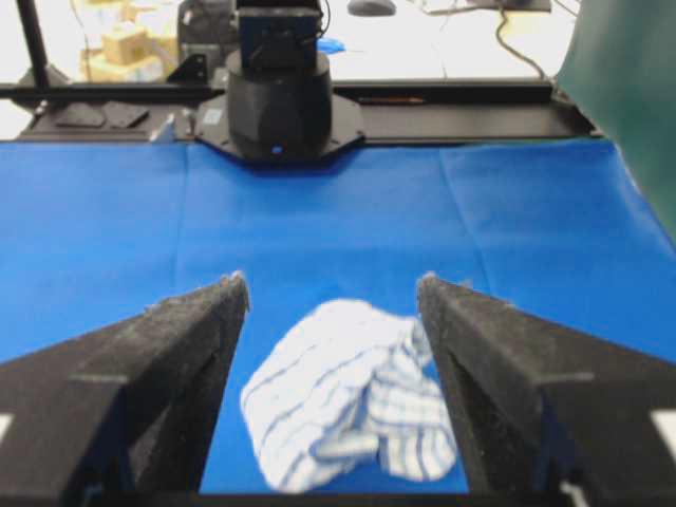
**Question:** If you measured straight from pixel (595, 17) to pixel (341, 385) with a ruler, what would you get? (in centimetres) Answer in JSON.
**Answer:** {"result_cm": 70.4}

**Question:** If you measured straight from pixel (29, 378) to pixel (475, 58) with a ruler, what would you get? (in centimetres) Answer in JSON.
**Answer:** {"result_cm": 115.9}

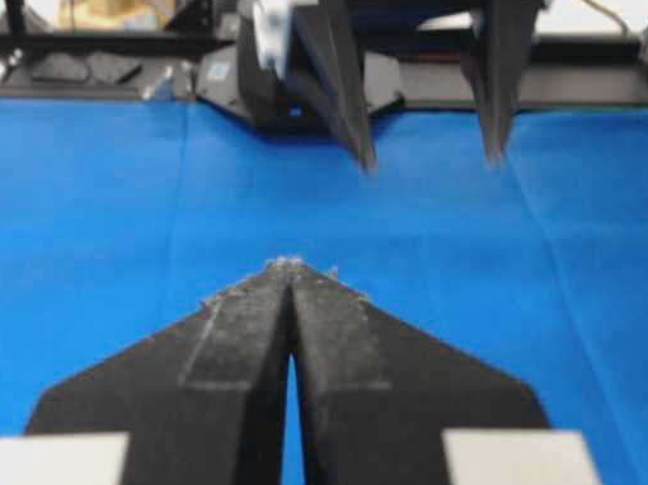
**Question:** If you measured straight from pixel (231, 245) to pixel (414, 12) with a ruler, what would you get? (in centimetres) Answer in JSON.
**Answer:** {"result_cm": 31.1}

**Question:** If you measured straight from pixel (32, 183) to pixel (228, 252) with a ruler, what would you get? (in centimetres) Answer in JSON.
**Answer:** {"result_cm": 19.0}

